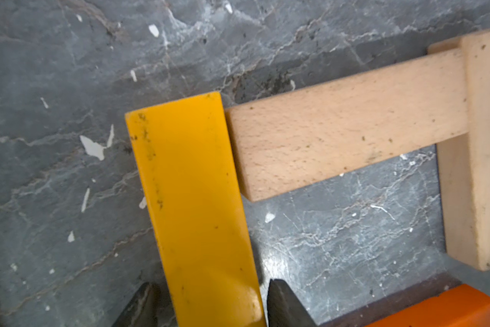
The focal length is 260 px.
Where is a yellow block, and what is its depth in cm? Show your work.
Location: (180, 140)
Edge pixels: (159, 252), (247, 231)
Apparent size = sqrt((247 - 159)^2 + (252 - 231)^2) = 90 px
True size ≈ 2.8 cm
Depth = focal length * true size / apparent size = 260 * 2.8 / 90 = 8.1 cm
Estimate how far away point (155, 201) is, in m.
0.077
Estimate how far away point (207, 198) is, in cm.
8.0
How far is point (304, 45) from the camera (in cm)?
9.6
